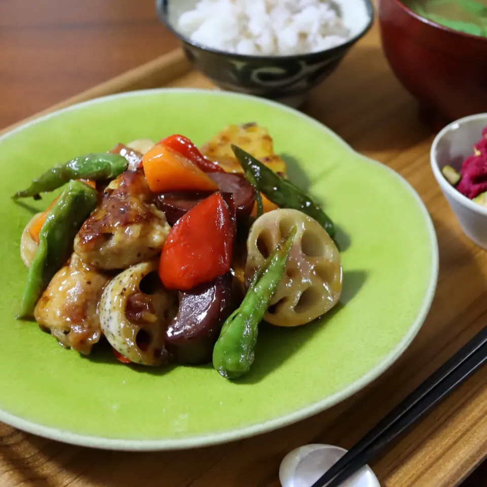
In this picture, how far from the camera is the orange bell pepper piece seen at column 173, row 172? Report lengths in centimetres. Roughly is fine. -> About 40 cm from the camera.
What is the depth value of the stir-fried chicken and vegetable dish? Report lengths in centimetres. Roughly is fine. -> It's about 38 cm away.
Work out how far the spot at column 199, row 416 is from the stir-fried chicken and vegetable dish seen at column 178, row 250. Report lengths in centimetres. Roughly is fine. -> About 8 cm.
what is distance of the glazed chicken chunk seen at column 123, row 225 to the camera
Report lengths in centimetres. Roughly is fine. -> Roughly 38 cm.
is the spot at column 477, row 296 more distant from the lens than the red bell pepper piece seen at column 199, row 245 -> yes
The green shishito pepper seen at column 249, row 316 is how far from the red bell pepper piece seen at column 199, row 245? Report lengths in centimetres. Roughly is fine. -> Close to 4 cm.
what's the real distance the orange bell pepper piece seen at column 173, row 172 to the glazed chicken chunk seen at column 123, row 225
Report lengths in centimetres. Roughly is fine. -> Around 4 cm, point to point.
